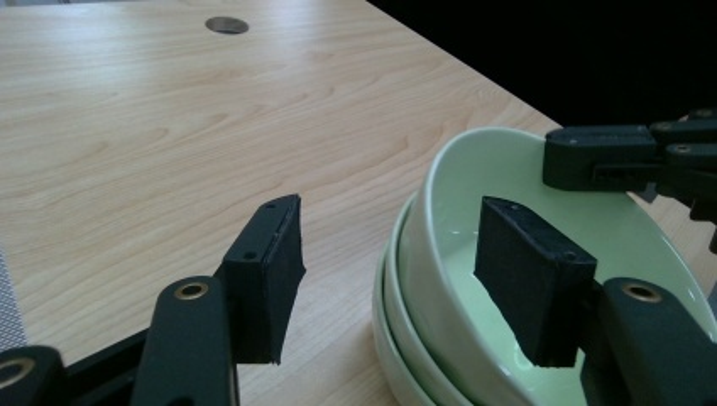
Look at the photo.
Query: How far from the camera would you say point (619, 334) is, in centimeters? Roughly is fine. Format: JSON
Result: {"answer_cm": 6}
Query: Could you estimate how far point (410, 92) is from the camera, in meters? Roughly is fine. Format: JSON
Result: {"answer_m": 0.41}
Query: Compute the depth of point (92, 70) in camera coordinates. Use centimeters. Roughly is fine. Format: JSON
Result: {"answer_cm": 32}
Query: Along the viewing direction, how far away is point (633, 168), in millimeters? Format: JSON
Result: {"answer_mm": 152}
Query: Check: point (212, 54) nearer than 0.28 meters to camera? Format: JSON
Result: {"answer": false}
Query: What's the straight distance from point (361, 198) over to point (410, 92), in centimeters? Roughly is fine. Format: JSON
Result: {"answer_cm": 19}
